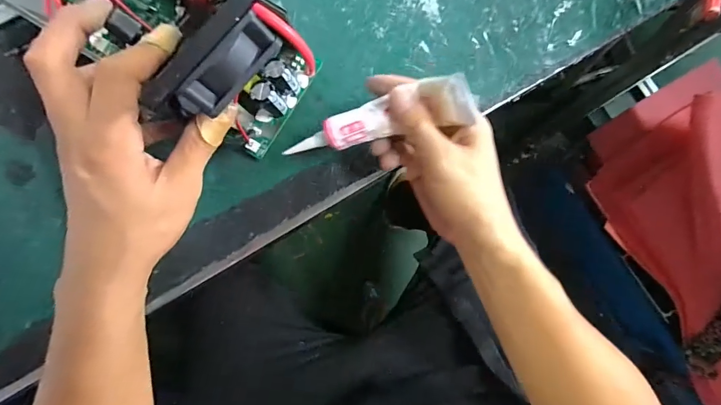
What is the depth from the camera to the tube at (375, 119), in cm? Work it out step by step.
Edges: (283, 152), (479, 116)
Real span parallel to the image plane ≈ 13.8 cm
Apparent span = √((479 − 283)² + (152 − 116)²) = 199 px
Focal length ≈ 370 px
Depth = focal length × real span / apparent span = 370 × 13.8 / 199 = 25.7 cm
